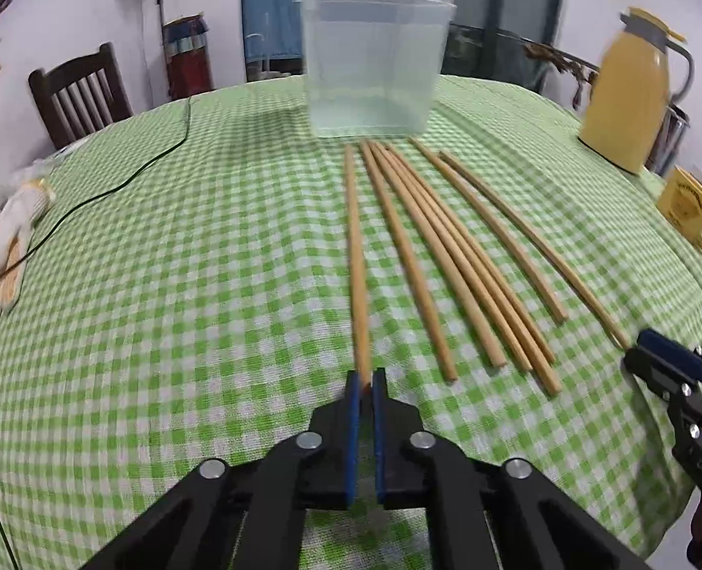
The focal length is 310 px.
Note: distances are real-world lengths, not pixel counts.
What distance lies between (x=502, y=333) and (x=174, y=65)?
1.741 meters

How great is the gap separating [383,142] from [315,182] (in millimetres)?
103

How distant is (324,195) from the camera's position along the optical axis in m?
0.220

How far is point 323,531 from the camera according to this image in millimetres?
88

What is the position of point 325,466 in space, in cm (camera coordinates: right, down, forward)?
(-0.7, 4.7, 7.2)

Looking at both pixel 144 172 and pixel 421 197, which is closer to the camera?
pixel 421 197

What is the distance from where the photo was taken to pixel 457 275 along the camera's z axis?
0.543 feet

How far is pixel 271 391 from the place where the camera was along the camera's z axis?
4.94 inches

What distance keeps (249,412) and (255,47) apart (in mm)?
3172

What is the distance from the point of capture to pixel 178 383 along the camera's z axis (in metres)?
0.125

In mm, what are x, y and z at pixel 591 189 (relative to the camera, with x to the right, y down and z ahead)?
(276, -116, 271)

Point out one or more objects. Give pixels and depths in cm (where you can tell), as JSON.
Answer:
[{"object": "black cable", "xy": [119, 187]}, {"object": "clear plastic container", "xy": [375, 61]}, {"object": "green checked tablecloth", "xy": [189, 290], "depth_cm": 16.1}]

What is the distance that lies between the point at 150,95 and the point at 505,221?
181.2 cm

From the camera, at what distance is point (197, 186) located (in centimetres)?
23.3

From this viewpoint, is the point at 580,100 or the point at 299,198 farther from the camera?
the point at 580,100

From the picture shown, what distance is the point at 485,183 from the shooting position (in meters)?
0.243

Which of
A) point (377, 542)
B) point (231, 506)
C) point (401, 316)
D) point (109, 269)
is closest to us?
point (231, 506)

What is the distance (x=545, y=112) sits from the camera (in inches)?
19.10
